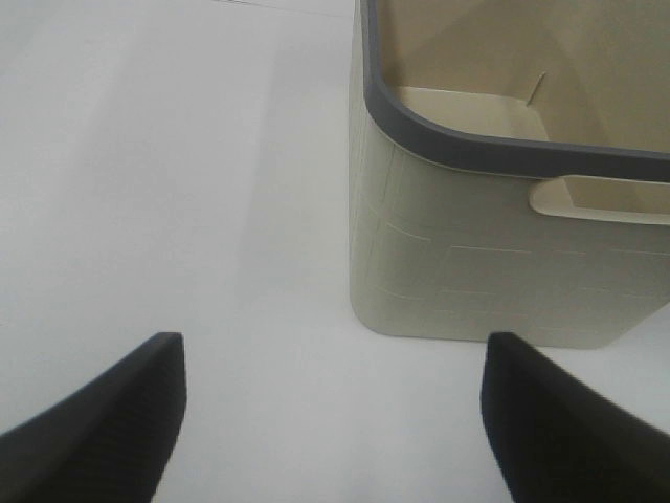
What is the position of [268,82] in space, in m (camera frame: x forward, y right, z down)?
(0.590, -0.075, -0.170)

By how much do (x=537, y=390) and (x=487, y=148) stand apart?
0.156 metres

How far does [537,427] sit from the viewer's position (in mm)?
95

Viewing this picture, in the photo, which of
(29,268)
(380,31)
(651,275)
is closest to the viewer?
(651,275)

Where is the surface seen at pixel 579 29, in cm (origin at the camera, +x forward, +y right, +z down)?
(51.1, 23.6, -19.6)

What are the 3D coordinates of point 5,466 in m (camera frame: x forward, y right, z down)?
(0.067, -0.042, 0.030)

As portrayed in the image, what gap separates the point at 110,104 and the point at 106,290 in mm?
229

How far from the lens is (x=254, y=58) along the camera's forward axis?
61.6cm

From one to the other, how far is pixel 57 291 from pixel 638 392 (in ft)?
1.457

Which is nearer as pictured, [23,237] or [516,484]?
[516,484]

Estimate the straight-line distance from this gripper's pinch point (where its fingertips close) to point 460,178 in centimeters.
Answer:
15.5

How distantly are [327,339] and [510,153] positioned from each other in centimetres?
21.8

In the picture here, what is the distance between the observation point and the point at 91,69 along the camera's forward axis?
0.575 meters

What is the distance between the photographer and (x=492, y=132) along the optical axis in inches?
22.26

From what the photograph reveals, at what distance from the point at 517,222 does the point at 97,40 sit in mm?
542

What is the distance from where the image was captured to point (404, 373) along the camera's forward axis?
0.385 m

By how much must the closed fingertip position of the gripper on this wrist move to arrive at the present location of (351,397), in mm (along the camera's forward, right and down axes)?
(251, 11, 85)

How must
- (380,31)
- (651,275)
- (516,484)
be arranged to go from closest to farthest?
(516,484) → (651,275) → (380,31)

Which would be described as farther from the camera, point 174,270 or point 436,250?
point 174,270

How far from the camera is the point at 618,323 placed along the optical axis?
355mm

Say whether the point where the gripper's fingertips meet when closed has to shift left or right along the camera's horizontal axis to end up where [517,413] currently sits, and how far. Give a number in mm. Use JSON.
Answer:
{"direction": "right", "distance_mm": 35}

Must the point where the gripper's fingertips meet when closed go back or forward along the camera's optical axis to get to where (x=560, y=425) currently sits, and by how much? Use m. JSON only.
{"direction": "back", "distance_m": 0.033}

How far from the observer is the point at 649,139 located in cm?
39.1

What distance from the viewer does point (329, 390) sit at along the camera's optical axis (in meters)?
0.373

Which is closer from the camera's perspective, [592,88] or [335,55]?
[592,88]

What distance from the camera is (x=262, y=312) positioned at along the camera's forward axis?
1.336 feet

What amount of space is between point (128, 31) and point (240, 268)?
0.368m
